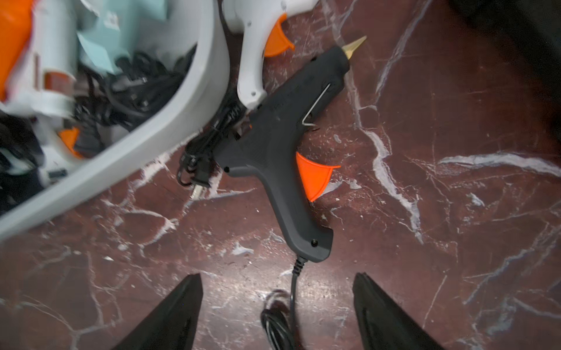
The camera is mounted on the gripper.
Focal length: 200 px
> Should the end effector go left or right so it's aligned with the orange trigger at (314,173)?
Right
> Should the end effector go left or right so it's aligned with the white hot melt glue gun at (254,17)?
Left
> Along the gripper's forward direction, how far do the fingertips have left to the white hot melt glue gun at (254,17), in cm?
16.9 cm
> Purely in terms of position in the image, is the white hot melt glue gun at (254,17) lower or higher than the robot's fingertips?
Higher
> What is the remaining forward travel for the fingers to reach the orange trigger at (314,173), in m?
0.105 m
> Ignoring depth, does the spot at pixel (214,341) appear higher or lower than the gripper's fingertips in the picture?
Lower
